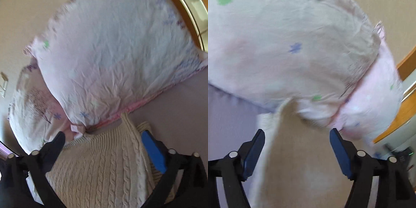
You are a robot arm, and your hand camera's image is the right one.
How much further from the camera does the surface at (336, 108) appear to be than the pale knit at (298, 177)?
About 122 millimetres.

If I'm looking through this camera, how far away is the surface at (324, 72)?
It's roughly 203 millimetres from the lens.

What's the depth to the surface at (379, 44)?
About 262 millimetres from the camera.

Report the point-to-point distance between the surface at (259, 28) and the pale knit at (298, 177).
Somewhere around 246 millimetres.

